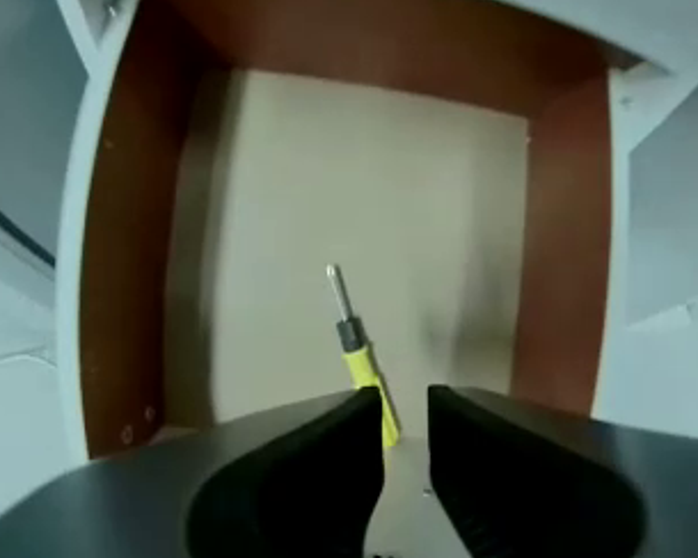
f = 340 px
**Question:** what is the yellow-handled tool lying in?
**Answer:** an open drawer with brown sides

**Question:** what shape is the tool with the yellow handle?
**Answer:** long, thin and straight

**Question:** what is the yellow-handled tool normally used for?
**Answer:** it's used for turning screws.

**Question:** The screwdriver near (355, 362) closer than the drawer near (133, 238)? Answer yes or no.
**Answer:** No.

